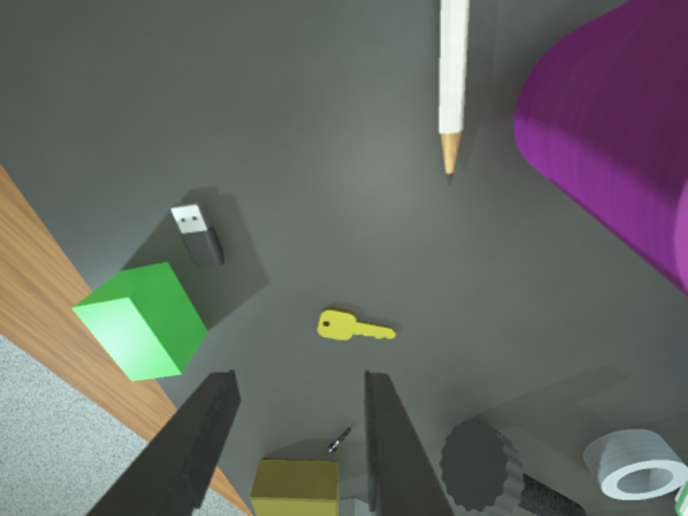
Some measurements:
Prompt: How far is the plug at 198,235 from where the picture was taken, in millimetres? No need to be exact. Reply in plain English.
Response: Relative to the camera, the plug at 198,235 sits at a depth of 133 mm.

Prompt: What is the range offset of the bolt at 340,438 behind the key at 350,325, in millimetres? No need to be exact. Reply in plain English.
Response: From the viewpoint, the bolt at 340,438 is farther than the key at 350,325 by approximately 49 mm.

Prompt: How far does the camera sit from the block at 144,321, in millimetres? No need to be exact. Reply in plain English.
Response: From the viewpoint of this photo, the block at 144,321 is 130 mm away.

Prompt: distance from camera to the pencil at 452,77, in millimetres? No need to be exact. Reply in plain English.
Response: The distance from the camera to the pencil at 452,77 is 100 mm.

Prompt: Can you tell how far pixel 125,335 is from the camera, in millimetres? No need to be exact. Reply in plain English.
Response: The range from the camera to pixel 125,335 is 134 mm.

